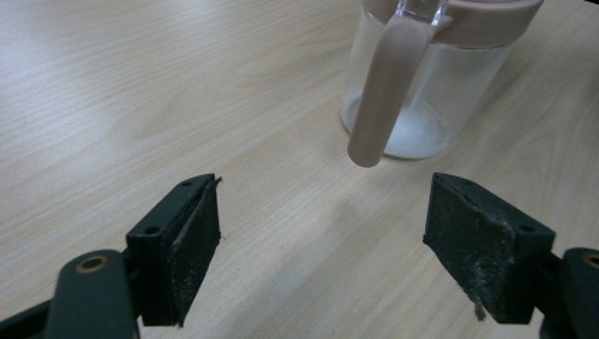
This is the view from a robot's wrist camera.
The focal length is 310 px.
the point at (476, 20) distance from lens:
12 centimetres.
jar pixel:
(416, 106)
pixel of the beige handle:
(382, 91)
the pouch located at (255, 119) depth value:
Not visible.
